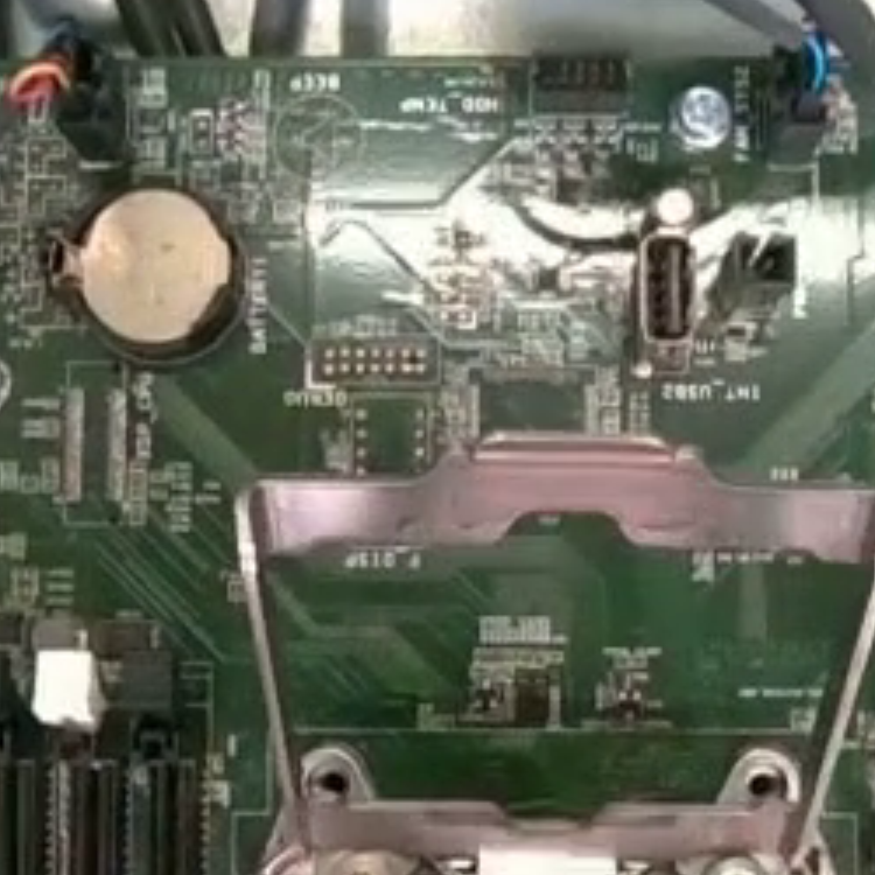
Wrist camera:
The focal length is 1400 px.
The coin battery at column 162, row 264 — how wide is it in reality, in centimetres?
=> Around 2.4 centimetres across.
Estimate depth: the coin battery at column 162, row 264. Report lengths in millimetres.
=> 178 millimetres or so.
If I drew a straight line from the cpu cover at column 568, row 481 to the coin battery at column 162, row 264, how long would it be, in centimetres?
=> Around 8.1 centimetres.
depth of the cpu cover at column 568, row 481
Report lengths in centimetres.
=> About 12.3 centimetres.
